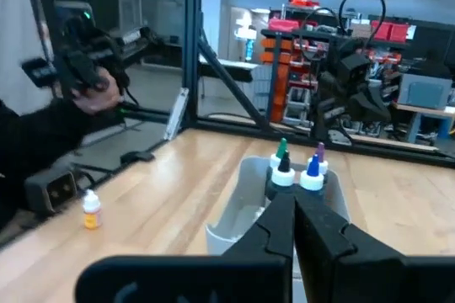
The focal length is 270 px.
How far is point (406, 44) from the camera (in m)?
2.08
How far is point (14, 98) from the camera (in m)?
1.95
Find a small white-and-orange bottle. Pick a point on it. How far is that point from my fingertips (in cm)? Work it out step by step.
Where the fingertips would meet: at (292, 199), depth ≈ 10.9 cm
Small white-and-orange bottle: at (91, 201), depth ≈ 32.7 cm
Forward = object depth - fingertip depth = 32.7 - 10.9 = 21.8 cm
Right of the fingertips ≈ -22.2 cm
Down from the fingertips ≈ 4.0 cm
Distance = sqrt(forward^2 + right^2 + down^2) = sqrt(21.8^2 + (-22.2)^2 + 4.0^2) = 31.4 cm
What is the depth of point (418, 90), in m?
2.12
